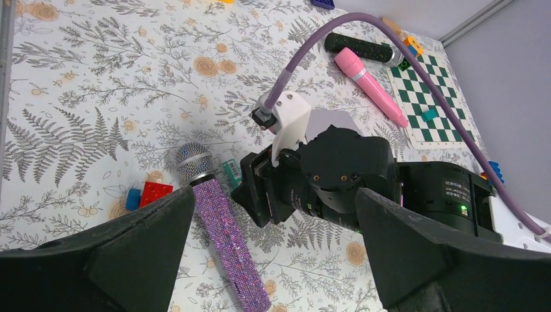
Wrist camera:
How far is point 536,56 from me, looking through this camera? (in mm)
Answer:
~775 mm.
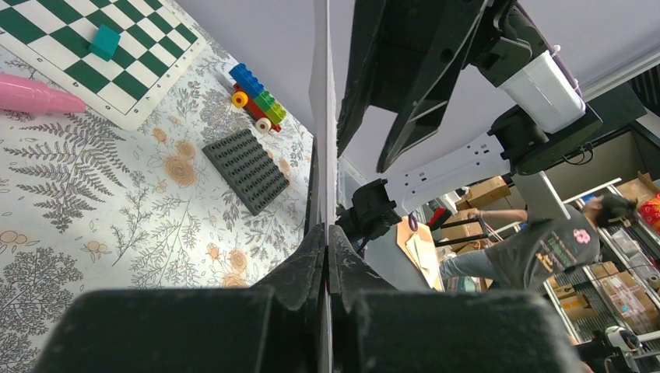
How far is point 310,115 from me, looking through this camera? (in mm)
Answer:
~842 mm.
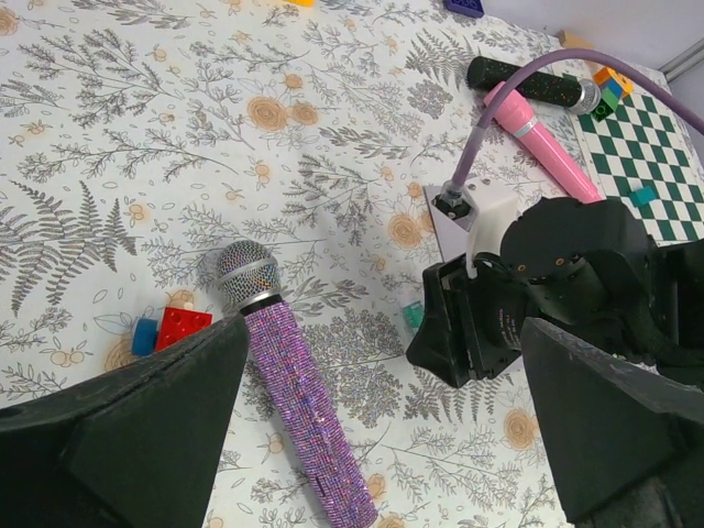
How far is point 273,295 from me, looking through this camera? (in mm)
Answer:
~373 mm.
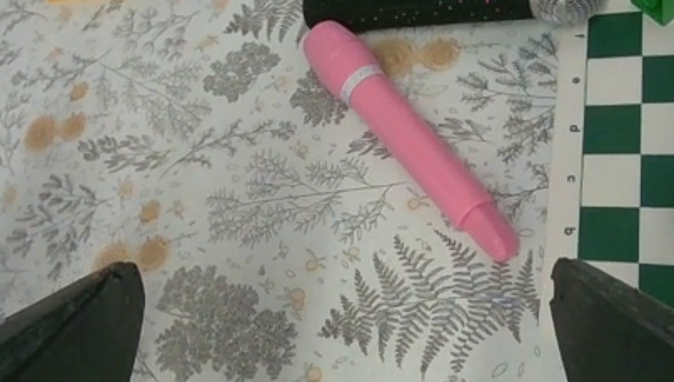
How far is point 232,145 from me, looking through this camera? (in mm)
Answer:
~607 mm.
